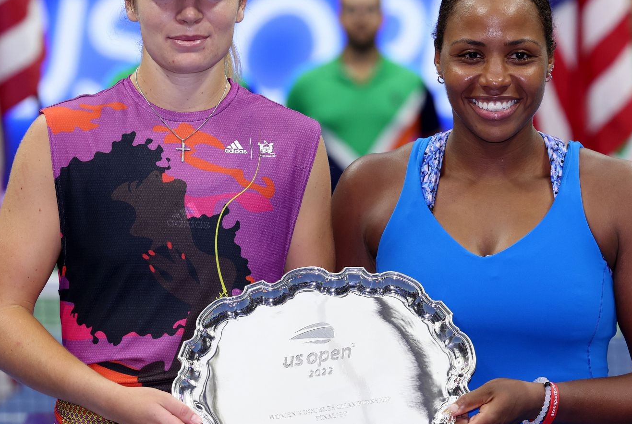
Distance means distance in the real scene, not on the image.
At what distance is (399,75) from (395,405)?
8627 millimetres

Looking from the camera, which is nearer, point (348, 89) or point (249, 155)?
point (249, 155)

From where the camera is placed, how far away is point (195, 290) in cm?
405

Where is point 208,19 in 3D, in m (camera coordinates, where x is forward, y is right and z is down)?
(4.12, -0.21, -0.37)

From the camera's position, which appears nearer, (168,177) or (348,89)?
(168,177)

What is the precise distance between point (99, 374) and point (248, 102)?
720 millimetres

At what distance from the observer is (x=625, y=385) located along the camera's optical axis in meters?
4.27

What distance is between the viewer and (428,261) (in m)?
4.37

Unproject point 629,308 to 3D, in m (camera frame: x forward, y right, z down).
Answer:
(4.37, 0.64, 0.20)

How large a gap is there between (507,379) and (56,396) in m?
0.84

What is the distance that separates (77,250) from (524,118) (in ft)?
3.17

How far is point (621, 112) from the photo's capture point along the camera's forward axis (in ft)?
35.8

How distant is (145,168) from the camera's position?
4094 millimetres

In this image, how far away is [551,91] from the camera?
435 inches

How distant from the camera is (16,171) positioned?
405 cm

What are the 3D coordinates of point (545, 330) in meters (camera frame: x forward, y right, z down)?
(4.27, 0.46, 0.24)

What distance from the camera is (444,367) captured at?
417cm

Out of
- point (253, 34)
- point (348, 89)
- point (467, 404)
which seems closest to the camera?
point (467, 404)

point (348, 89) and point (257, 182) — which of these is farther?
point (348, 89)

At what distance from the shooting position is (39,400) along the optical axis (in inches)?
548

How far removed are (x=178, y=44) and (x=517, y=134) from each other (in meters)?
0.83

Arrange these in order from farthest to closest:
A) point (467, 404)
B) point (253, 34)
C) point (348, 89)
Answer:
1. point (253, 34)
2. point (348, 89)
3. point (467, 404)

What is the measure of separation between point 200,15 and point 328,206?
54cm
